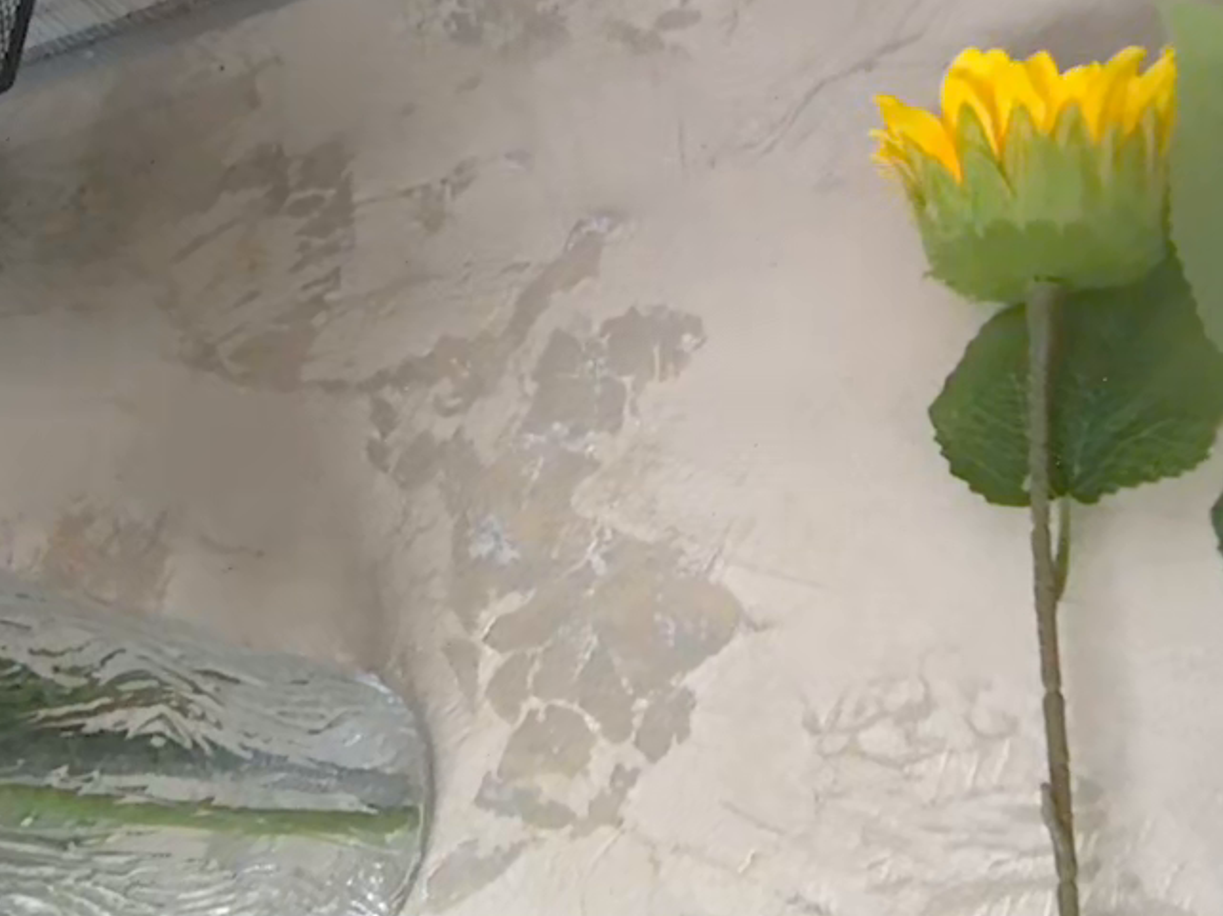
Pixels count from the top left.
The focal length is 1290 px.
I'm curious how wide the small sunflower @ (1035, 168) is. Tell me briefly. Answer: The width of the small sunflower @ (1035, 168) is 62 mm.
